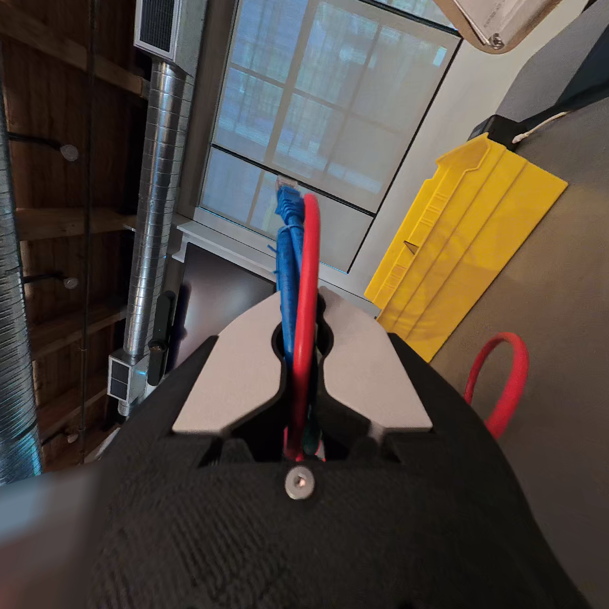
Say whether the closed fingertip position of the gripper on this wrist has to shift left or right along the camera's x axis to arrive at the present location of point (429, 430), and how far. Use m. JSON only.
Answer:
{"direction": "right", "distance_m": 0.033}

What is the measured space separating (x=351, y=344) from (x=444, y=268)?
27.9 centimetres

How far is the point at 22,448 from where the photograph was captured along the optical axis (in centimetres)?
222.0

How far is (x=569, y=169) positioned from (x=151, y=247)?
308.9 cm

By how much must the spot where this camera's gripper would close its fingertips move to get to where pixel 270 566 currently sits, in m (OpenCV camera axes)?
(-0.004, 0.048, -0.105)

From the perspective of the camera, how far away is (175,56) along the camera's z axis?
187.8 cm

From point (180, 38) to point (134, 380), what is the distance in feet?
11.87

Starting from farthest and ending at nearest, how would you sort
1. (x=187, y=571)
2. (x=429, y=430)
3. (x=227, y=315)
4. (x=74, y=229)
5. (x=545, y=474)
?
(x=74, y=229)
(x=227, y=315)
(x=545, y=474)
(x=429, y=430)
(x=187, y=571)

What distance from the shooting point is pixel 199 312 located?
185.5 centimetres

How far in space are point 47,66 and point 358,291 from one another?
3.21m

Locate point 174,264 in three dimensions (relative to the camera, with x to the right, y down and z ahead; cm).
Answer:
(-171.5, -53.4, 337.4)

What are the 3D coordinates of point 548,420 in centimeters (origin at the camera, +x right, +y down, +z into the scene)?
(17.5, 8.3, 18.3)

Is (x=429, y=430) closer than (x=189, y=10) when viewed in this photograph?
Yes

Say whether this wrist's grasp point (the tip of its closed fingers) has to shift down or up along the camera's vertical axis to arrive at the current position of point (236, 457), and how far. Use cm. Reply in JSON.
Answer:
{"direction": "down", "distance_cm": 4.1}

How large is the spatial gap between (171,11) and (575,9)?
9.741 ft

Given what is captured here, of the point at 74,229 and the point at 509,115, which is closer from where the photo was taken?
the point at 509,115

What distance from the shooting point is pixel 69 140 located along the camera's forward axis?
2200 mm

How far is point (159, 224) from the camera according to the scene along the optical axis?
101.80 inches

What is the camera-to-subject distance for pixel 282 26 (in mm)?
2401

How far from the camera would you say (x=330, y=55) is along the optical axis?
7.875 ft

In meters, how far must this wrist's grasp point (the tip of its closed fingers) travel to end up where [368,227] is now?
2.92

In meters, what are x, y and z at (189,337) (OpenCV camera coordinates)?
(-0.883, 0.252, 1.962)

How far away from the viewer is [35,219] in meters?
2.04

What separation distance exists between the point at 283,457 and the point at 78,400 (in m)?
4.65

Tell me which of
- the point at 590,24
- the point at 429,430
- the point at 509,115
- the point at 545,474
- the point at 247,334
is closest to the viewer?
the point at 429,430

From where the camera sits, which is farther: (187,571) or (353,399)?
(353,399)

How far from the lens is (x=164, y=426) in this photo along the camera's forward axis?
0.211ft
